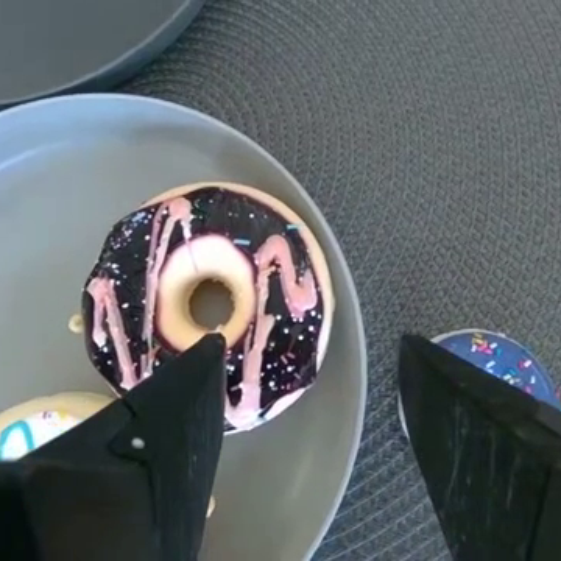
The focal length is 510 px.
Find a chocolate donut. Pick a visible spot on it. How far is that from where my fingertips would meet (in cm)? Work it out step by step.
Where the fingertips would meet: at (322, 367), depth ≈ 10.9 cm
Chocolate donut: at (212, 232), depth ≈ 16.1 cm
Ahead = object depth - fingertip depth = 16.1 - 10.9 = 5.2 cm
Right of the fingertips ≈ -3.0 cm
Down from the fingertips ≈ -3.4 cm
Distance = √(ahead² + right² + down²) = √(5.2² + (-3.0)² + (-3.4)²) = 6.9 cm
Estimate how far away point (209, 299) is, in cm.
17.5
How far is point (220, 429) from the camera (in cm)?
9.7
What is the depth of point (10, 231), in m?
0.198
